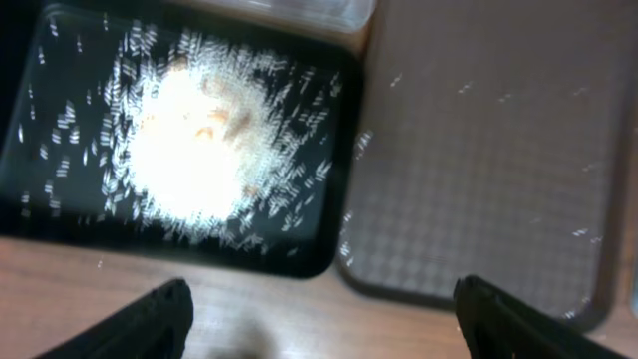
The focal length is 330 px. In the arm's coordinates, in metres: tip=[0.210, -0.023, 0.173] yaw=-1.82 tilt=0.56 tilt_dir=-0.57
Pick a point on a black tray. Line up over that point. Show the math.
Black tray: at (295, 254)
Going straight down, the gripper lands at: (278, 234)
Offset right in the picture ≈ 0.015 m
Offset up in the picture ≈ -0.017 m
Picture right, in the arm's axes = (cos(yaw), sin(yaw)) = (cos(-1.82), sin(-1.82)) = (-0.247, -0.969)
Picture up, in the arm's axes = (-sin(yaw), cos(yaw)) = (0.969, -0.247)
Move = offset right * picture right + offset up * picture up = 0.015 * (-0.247, -0.969) + (-0.017) * (0.969, -0.247) = (-0.020, -0.010) m
Target = tip + move = (0.210, -0.023) + (-0.020, -0.010) = (0.190, -0.033) m
Distance to move = sqrt((-0.020)^2 + (-0.010)^2) = 0.022 m
Lined up already (within 0.02 m)? 0.022 >= 0.02, so no
